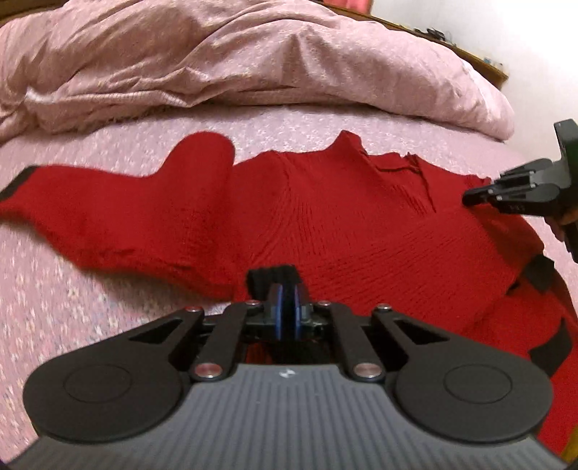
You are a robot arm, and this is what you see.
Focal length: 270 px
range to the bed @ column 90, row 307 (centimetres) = 15
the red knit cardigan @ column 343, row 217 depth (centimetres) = 26
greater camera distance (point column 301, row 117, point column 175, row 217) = point column 301, row 117
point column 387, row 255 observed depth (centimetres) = 23
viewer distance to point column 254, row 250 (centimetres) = 21
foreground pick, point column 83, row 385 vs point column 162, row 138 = point column 83, row 385
